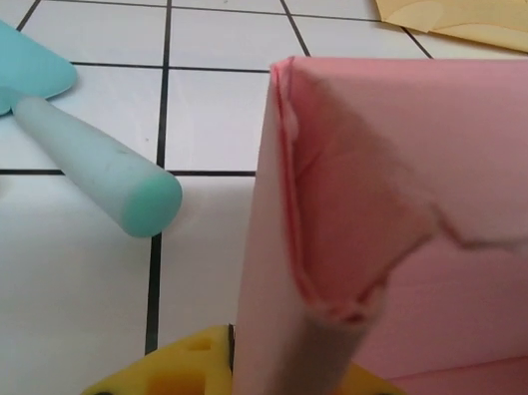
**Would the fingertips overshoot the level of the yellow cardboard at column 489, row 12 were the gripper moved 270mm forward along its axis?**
No.

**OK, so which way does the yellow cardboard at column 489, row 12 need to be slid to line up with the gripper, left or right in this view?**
Left.

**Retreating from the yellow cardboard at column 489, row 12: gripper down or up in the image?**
Down.

